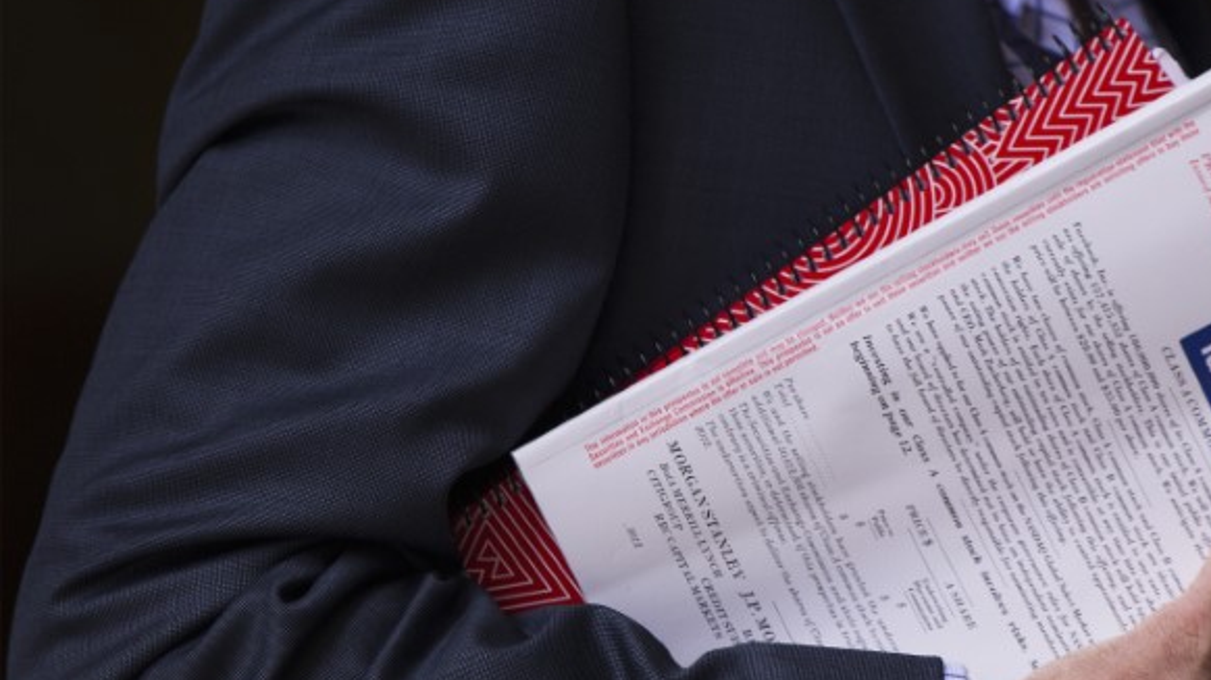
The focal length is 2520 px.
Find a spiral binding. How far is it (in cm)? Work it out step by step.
Location: (800, 250)
Edges: (456, 506), (1118, 19)
Span in pixels = √((1118 - 456)² + (506 - 19)²) = 822 px
Real span ≈ 28.5 cm
Depth = focal length × real span / span in pixels = 2520 × 28.5 / 822 = 87.4 cm
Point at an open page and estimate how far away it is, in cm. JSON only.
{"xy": [1041, 439], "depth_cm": 84.3}
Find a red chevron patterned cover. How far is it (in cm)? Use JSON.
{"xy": [910, 204], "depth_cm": 85.7}
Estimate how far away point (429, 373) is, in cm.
83.8
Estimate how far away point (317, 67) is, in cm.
84.9
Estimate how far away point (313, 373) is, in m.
0.835
